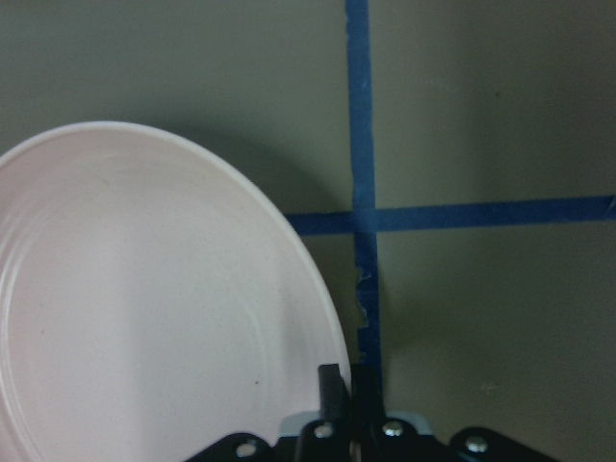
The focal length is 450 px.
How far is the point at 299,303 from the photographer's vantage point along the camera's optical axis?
0.561 feet

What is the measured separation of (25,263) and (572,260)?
9.49 inches

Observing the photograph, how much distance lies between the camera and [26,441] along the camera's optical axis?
20.6cm

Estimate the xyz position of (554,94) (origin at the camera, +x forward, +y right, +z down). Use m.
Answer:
(0.191, 0.105, -0.059)

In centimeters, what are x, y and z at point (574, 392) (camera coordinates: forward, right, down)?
(19.7, 11.7, 7.1)

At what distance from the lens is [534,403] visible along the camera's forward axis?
0.656ft

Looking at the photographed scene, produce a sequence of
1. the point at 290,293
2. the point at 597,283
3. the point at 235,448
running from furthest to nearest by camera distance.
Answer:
the point at 597,283, the point at 290,293, the point at 235,448

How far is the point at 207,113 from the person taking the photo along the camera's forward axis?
0.21 m

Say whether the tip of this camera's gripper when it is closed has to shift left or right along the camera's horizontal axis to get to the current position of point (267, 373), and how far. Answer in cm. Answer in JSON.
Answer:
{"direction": "left", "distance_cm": 3.0}

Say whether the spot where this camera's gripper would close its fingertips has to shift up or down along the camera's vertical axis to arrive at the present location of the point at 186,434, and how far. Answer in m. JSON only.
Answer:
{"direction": "down", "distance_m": 0.030}

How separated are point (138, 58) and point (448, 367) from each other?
0.21 metres

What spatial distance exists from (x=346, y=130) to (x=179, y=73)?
8.6 centimetres

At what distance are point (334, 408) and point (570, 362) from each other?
0.13m

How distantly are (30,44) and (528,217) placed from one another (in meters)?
0.26

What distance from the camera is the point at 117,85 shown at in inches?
8.76

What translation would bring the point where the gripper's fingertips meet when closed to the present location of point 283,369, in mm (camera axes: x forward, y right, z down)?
(19, -23, -3)

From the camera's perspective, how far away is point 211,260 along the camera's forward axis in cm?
18.3

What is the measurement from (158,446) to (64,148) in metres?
0.13

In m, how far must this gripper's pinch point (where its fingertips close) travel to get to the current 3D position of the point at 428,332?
0.06

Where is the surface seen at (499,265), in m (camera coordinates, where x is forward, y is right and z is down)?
(0.198, 0.084, 0.014)

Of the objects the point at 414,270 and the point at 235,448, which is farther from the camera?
the point at 414,270

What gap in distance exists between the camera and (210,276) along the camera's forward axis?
184mm

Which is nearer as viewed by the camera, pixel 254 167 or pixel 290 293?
pixel 290 293

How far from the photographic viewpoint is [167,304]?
190mm

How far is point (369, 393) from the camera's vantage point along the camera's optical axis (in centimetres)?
13.6

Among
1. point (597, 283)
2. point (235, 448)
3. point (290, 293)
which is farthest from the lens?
point (597, 283)
